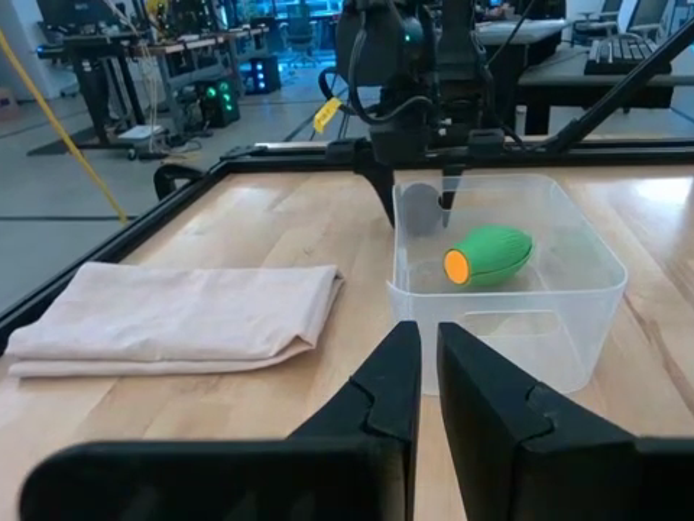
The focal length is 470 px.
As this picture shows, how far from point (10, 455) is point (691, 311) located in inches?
18.50

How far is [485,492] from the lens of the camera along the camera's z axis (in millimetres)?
71

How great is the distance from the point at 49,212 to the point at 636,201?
10.660 feet

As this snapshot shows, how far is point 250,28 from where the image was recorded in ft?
15.761

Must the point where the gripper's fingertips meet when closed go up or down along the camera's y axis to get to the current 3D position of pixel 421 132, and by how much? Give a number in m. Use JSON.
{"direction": "up", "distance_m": 0.129}

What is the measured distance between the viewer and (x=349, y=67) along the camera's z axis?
1.234 feet

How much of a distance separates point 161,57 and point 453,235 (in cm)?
395.5

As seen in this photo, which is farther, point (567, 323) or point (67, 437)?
point (67, 437)

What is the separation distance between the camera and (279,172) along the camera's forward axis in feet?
2.398

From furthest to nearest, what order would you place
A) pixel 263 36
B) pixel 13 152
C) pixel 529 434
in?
pixel 263 36 > pixel 13 152 > pixel 529 434

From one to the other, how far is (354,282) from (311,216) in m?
0.168

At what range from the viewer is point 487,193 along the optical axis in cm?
40.4

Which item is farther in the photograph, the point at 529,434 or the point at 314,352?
the point at 314,352

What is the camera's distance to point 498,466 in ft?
0.212

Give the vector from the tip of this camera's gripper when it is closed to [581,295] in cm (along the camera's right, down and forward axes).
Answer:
(10.5, -0.1, 13.0)

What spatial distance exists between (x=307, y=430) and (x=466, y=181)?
371 mm

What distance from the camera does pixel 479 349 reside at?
0.087m

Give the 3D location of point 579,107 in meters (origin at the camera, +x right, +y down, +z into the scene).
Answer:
(0.467, -0.307, 0.904)

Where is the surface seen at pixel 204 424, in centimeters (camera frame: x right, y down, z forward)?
(-8.7, 10.1, 29.5)

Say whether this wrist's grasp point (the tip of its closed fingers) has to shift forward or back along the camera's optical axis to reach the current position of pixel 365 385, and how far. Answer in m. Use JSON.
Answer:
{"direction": "back", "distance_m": 0.035}

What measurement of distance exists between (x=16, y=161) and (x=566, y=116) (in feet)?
15.071

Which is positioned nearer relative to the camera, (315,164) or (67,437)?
(67,437)

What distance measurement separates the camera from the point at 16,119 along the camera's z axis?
18.384ft

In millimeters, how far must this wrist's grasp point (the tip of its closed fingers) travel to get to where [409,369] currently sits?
31

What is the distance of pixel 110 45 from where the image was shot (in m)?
3.682

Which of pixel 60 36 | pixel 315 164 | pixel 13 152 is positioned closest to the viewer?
pixel 315 164

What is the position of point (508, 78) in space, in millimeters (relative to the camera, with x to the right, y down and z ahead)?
(329, -370, 930)
